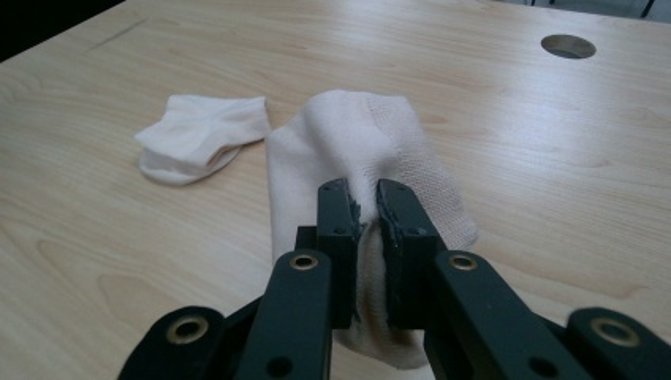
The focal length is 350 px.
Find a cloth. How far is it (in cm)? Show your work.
Location: (193, 141)
Edge pixels: (138, 140), (257, 140)
Span in the image = 257 - 138 = 119 px
True span: about 8.3 cm
Distance = focal length * true span / span in the image = 350 * 8.3 / 119 = 24.4 cm
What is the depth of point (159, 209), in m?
0.24
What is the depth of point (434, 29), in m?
0.38
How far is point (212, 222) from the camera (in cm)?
22.7
